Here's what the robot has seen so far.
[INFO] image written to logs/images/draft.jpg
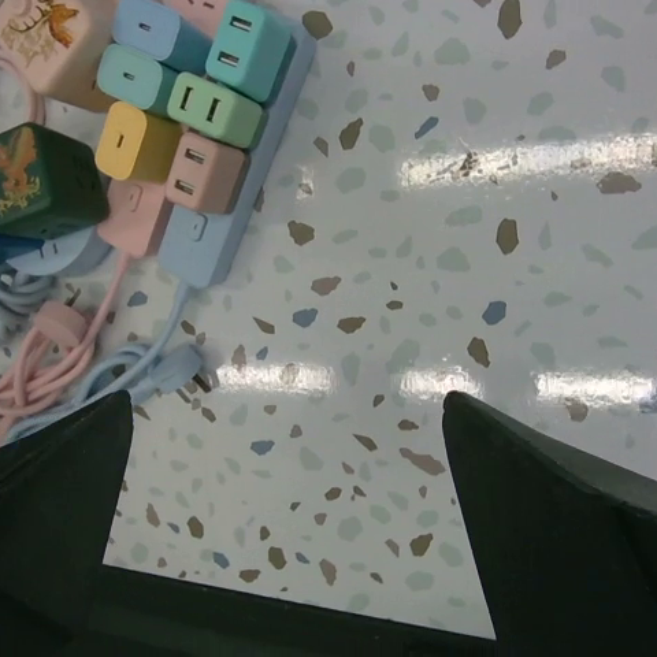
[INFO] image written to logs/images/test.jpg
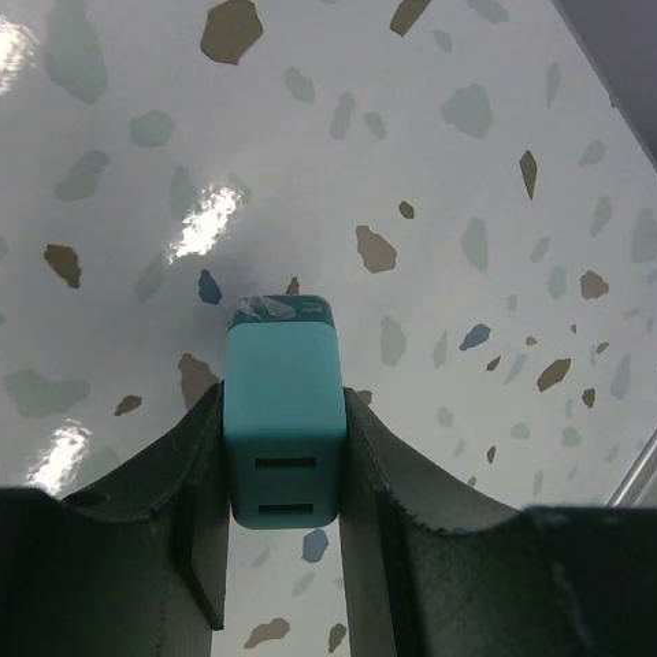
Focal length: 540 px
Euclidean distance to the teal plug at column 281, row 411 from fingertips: 3 cm
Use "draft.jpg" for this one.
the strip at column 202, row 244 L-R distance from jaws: 6 cm to the left
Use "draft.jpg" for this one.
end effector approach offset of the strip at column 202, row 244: 19 cm
